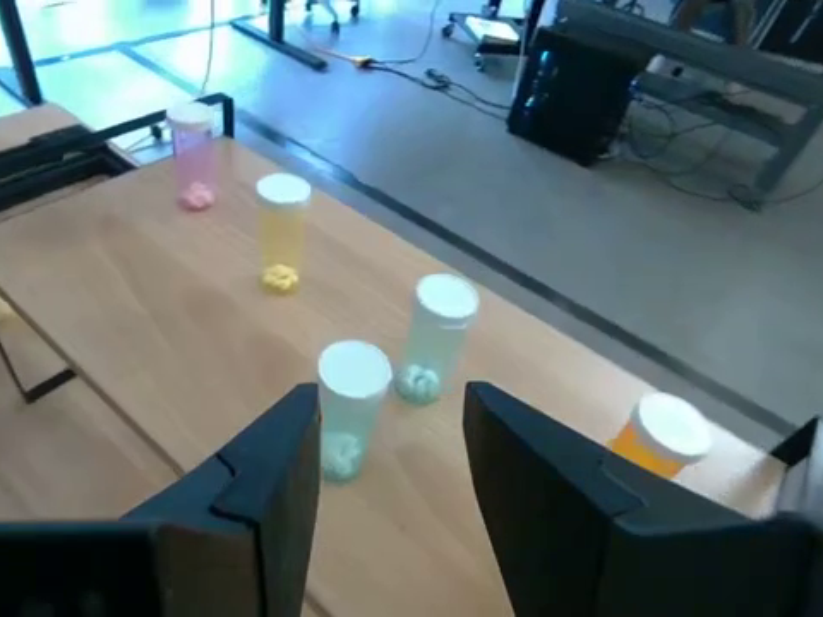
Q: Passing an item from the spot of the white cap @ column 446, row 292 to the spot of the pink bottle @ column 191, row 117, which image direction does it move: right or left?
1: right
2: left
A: 2: left
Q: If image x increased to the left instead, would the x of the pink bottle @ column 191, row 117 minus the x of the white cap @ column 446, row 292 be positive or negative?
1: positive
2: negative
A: 1: positive
